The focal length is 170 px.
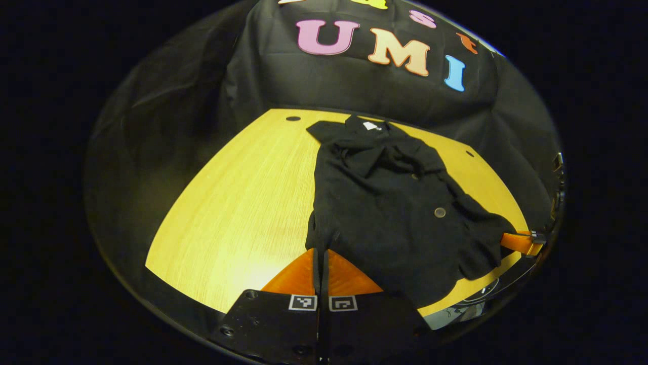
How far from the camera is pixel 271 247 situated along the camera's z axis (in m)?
0.18

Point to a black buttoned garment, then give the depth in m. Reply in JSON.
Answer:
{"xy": [390, 203], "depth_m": 0.236}

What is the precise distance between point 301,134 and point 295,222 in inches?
12.08

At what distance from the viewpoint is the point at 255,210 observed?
0.22 m

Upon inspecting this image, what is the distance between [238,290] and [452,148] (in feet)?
2.88

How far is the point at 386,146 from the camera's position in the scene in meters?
0.33

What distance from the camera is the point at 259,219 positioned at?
0.674ft

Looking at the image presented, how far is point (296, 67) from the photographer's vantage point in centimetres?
57.3

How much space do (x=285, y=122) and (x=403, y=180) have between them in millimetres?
426

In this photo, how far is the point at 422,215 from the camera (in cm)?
21.2

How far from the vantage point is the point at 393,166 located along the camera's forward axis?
300 mm

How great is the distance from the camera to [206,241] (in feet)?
0.53

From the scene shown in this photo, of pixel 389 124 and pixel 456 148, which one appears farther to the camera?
pixel 456 148

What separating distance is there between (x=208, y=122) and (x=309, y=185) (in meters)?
0.66

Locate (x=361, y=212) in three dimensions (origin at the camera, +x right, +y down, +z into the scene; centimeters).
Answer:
(5.4, 4.6, 22.4)

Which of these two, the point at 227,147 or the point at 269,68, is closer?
the point at 227,147

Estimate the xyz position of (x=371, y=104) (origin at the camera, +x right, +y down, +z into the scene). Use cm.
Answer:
(25.0, -47.2, 70.8)

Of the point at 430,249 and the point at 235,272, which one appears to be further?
the point at 430,249

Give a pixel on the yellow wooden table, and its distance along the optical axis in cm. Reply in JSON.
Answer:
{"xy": [238, 203], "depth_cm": 22.2}
